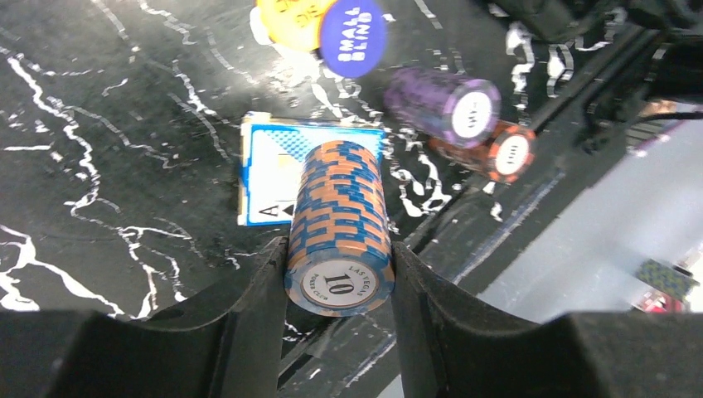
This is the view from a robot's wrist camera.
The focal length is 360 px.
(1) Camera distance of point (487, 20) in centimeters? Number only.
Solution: 26.4
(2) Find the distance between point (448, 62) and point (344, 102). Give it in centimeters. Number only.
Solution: 8.8
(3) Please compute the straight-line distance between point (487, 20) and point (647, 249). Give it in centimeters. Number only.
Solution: 52.2
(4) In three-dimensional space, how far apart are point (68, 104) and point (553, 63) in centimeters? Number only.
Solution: 35.5
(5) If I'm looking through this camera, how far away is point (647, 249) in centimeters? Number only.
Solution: 56.1
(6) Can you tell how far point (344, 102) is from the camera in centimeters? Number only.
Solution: 24.2
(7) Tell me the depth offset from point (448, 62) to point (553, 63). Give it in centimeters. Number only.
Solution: 4.6
